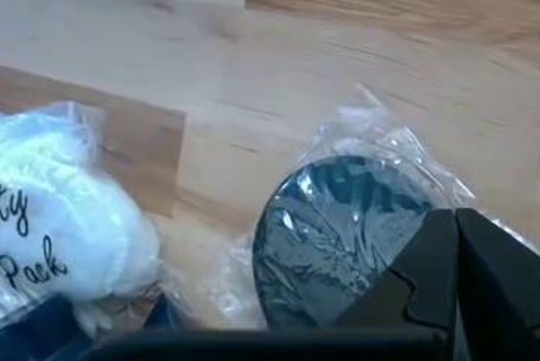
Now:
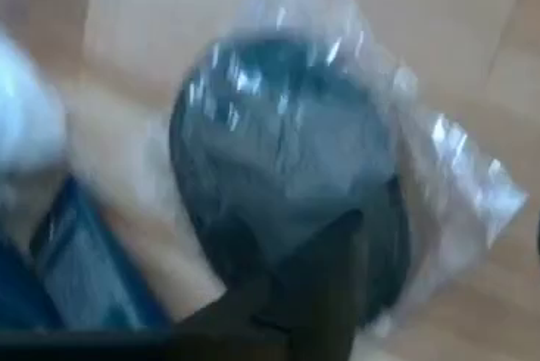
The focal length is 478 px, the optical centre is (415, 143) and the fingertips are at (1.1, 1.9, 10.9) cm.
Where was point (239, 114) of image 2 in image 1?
[319, 233]
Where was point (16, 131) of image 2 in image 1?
[120, 261]
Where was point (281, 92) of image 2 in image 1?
[354, 205]
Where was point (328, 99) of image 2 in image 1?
[397, 208]
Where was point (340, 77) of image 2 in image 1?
[405, 188]
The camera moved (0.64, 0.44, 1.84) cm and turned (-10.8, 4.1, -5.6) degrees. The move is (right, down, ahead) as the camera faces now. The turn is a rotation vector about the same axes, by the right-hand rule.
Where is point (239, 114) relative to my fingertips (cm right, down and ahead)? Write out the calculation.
Same point in image 1: (319, 233)
Lens distortion: small
Without the rotation = (319, 233) rotated by (10.8, -4.1, 5.6) degrees = (281, 131)
Disparity in x = 281 - 239 = 42 px
Pixels from centre = 281 - 415 = -134 px
Depth = (focal length * move right - pixels from centre * move ahead) / disparity = (478 * 0.64 - (-134) * 1.84) / 42 = (305.92 - (-246.56)) / 42 = 552.48 / 42 = 13.2 cm
Right of the camera = (x - centre x) * depth / focal length = (239 - 415) * 13.2 / 478 = -4.9 cm
Down from the camera = (y - centre y) * depth / focal length = (114 - 143) * 13.2 / 478 = -0.8 cm
From the fingertips = (right, down, depth) - fingertips = (-4.9, -0.8, 13.2) - (1.1, 1.9, 10.9) = (-6.0, -2.7, 2.3) cm
If I closed now, would that point be between the fingertips? no
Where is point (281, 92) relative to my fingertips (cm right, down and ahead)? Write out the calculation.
Same point in image 1: (354, 205)
Lens distortion: small
Without the rotation = (354, 205) rotated by (10.8, -4.1, 5.6) degrees = (318, 107)
Disparity in x = 318 - 281 = 37 px
Pixels from centre = 318 - 415 = -97 px
Depth = (focal length * move right - pixels from centre * move ahead) / disparity = (478 * 0.64 - (-97) * 1.84) / 37 = (305.92 - (-178.48)) / 37 = 484.4 / 37 = 13.1 cm
Right of the camera = (x - centre x) * depth / focal length = (281 - 415) * 13.1 / 478 = -3.7 cm
Down from the camera = (y - centre y) * depth / focal length = (92 - 143) * 13.1 / 478 = -1.4 cm
From the fingertips = (right, down, depth) - fingertips = (-3.7, -1.4, 13.1) - (1.1, 1.9, 10.9) = (-4.8, -3.3, 2.2) cm
If I closed now, would that point be between the fingertips? no
